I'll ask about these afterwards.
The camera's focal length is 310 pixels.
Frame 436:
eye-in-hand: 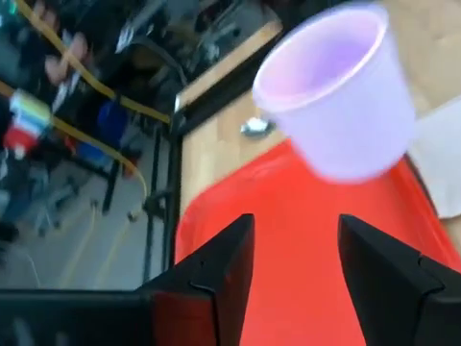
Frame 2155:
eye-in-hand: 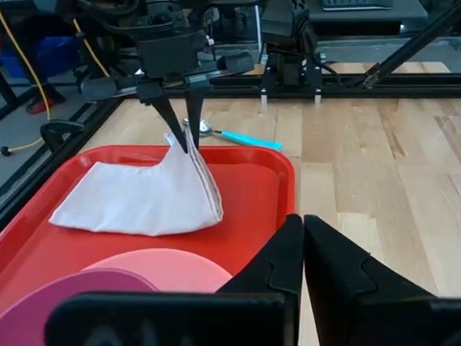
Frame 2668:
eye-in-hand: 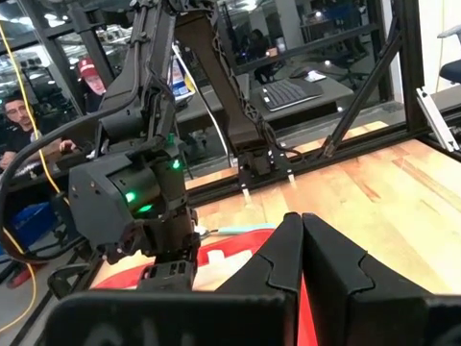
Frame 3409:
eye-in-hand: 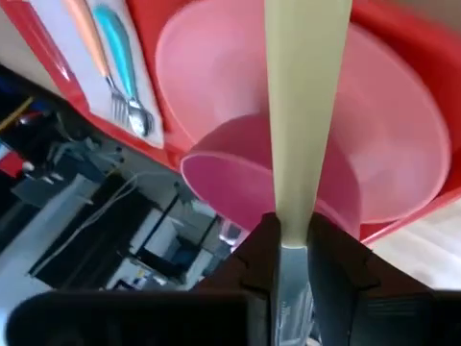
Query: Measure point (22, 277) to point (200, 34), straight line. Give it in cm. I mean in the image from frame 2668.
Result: The distance is about 266 cm.
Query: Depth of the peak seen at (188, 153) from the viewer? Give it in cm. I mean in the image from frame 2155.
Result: It's about 39 cm away.
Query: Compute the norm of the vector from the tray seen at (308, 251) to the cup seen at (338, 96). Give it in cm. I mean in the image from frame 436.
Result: approx 24 cm
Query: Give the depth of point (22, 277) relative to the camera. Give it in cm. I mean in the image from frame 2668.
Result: Around 247 cm.
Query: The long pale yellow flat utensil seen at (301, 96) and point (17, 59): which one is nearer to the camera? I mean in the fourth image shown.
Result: The long pale yellow flat utensil seen at (301, 96), it seems.
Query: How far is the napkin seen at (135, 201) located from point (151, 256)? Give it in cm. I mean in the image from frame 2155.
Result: About 11 cm, straight-line.
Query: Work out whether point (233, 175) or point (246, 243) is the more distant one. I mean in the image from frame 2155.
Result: Point (233, 175) sits farther back.
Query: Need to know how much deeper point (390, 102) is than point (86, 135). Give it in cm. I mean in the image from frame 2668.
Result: by 107 cm
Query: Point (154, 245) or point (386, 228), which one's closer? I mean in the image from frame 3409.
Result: That's point (386, 228).
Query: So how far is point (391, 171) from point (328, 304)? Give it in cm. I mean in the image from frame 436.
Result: Just about 16 cm.
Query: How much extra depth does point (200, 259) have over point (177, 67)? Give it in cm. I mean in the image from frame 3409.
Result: The gap is 344 cm.
